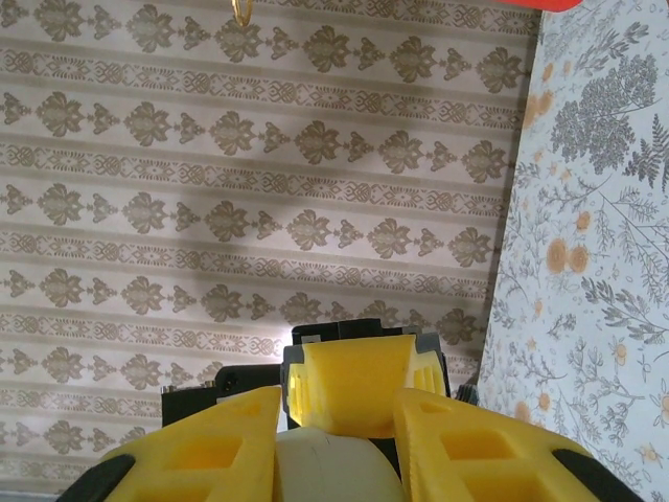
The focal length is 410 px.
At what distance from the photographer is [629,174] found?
0.36 m

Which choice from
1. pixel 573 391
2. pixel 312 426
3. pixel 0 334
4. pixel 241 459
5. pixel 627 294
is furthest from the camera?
pixel 0 334

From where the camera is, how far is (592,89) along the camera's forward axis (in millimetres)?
422

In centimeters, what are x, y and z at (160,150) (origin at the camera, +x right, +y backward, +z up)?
(-28.6, -65.5, 16.2)

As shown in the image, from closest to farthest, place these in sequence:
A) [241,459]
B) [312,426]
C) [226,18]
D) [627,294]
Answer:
1. [241,459]
2. [312,426]
3. [627,294]
4. [226,18]

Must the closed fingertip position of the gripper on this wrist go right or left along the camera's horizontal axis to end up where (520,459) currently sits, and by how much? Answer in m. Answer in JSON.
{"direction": "right", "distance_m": 0.026}

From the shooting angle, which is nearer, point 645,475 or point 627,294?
point 645,475

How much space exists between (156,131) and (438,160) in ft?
1.50

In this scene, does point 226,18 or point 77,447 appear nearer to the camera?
point 226,18

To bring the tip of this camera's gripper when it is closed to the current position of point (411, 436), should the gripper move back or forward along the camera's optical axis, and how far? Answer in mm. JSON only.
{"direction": "back", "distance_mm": 23}

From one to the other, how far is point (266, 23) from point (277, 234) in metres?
0.33

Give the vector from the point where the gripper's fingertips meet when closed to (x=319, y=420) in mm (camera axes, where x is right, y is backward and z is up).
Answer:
(-6, -6, -6)

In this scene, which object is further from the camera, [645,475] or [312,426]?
[645,475]

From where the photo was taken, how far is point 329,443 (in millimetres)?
86

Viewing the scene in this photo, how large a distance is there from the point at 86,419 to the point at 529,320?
2.516 feet

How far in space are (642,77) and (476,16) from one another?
346 mm

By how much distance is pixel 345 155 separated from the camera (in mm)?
660

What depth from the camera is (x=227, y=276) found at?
0.69 m

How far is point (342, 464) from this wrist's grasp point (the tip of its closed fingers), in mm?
15

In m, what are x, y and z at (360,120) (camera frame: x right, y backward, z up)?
(0.036, -0.651, 0.207)

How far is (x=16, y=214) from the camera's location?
67.0 cm

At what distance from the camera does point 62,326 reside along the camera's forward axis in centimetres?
70.5

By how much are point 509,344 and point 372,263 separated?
9.77 inches

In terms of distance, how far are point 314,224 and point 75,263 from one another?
0.41 meters

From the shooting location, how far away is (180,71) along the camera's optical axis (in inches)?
24.96

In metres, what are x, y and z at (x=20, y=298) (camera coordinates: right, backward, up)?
(-0.546, -0.695, -0.082)

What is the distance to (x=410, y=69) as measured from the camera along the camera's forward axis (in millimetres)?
637
